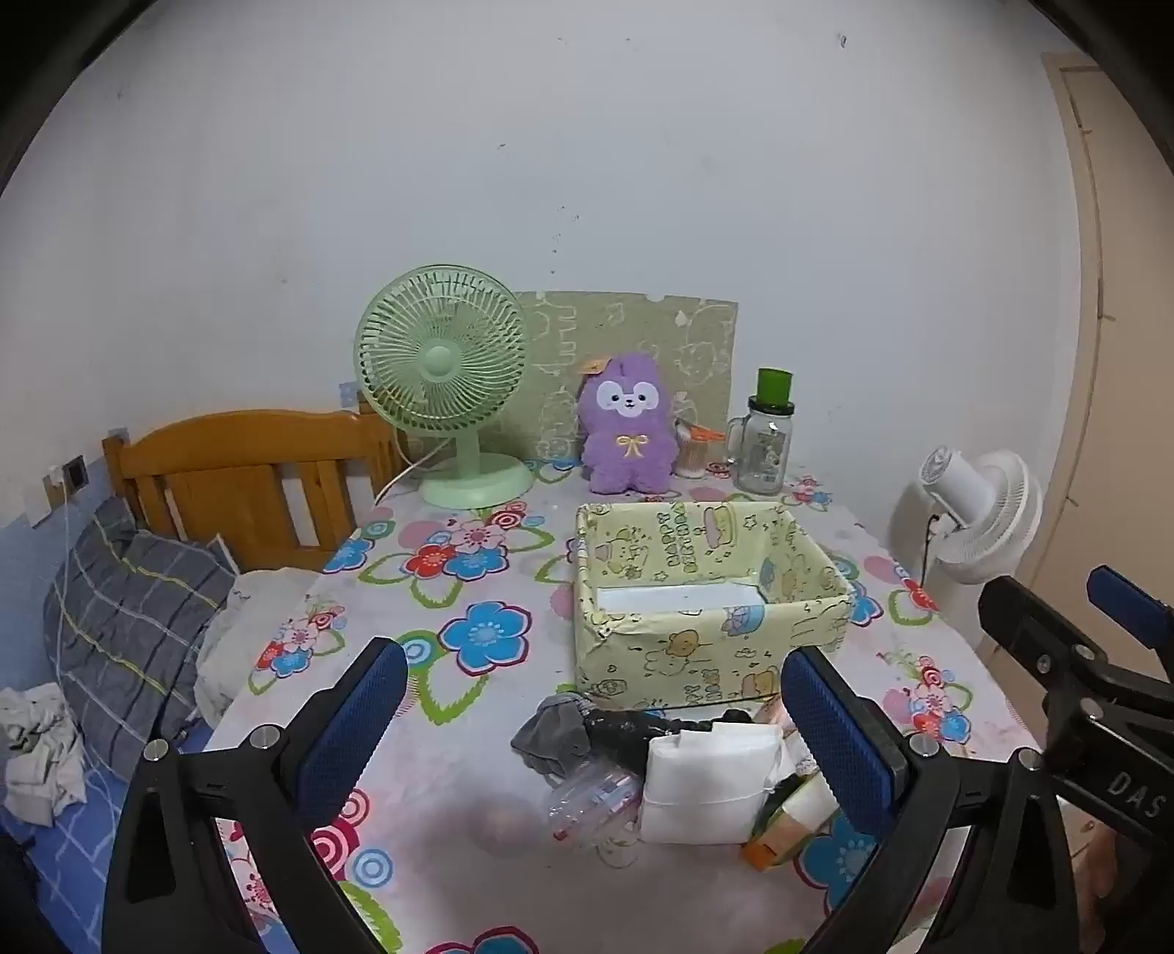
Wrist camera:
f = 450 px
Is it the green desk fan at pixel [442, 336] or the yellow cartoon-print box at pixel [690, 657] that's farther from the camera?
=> The green desk fan is more distant.
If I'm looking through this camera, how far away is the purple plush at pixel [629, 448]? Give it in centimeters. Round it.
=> Somewhere near 62 cm.
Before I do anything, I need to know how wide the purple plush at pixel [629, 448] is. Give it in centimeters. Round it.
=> About 13 cm across.
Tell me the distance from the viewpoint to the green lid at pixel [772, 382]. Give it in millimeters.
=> Estimated at 588 mm.
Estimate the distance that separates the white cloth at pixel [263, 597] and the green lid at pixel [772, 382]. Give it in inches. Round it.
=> Estimated: 32 in.
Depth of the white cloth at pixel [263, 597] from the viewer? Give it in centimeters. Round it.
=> About 52 cm from the camera.
